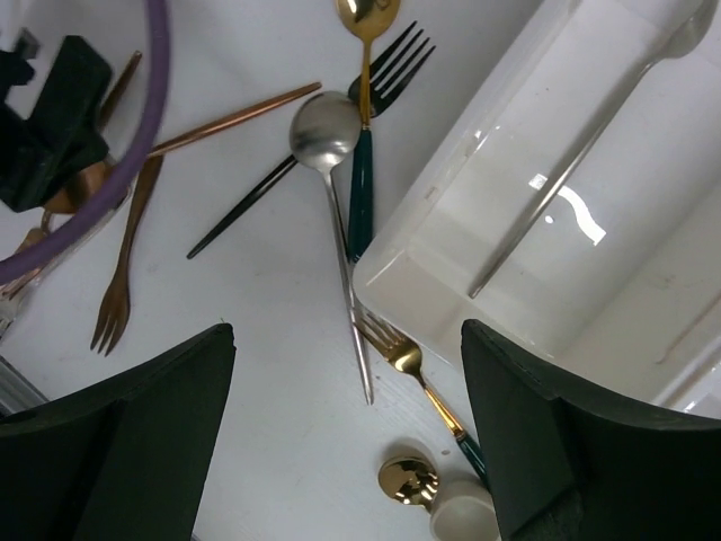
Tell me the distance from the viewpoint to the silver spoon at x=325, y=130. ~27.5 centimeters
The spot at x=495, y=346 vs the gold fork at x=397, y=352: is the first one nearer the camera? Yep
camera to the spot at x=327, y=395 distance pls ~32.0 centimeters
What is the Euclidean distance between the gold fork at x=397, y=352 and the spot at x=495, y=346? ~19.0 centimeters
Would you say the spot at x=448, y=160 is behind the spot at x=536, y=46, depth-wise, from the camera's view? Nope
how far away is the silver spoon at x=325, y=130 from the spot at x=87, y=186 ~17.3 centimeters
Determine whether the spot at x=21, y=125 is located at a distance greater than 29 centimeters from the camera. Nope
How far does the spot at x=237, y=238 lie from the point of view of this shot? ~31.4 centimeters
